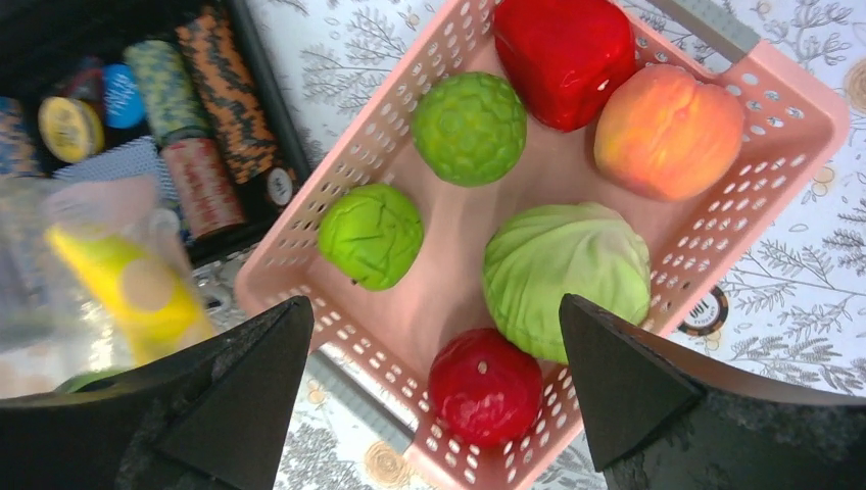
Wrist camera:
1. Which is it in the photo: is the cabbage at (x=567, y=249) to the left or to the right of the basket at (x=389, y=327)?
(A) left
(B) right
(B)
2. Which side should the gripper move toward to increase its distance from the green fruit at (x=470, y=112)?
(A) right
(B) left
(B)
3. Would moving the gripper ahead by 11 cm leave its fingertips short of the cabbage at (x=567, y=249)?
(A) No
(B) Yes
(A)
